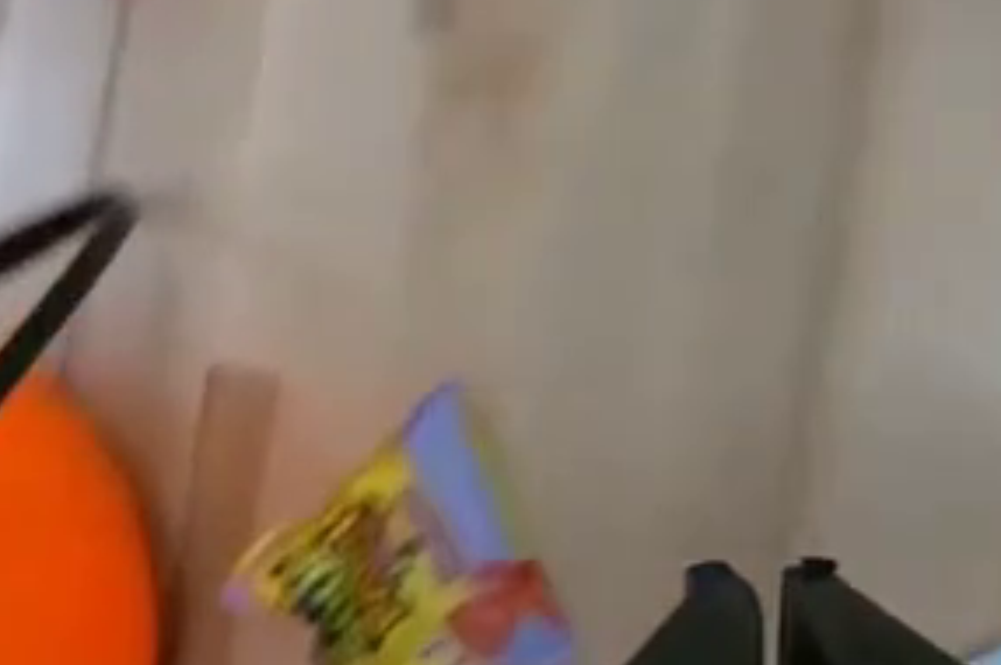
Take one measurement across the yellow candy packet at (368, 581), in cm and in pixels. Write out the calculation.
Real span ≈ 5.8 cm
Edge pixels: (288, 615), (514, 520)
Apparent span = √((514 − 288)² + (615 − 520)²) = 245 px
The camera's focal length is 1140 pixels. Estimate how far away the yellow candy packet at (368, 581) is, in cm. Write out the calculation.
Depth = focal length × real span / apparent span = 1140 × 5.8 / 245 = 27.0 cm
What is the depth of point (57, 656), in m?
0.255
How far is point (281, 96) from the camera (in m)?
0.309
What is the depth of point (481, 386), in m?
0.293
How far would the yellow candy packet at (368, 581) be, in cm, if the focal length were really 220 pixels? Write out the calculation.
Depth = focal length × real span / apparent span = 220 × 5.8 / 245 = 5.2 cm
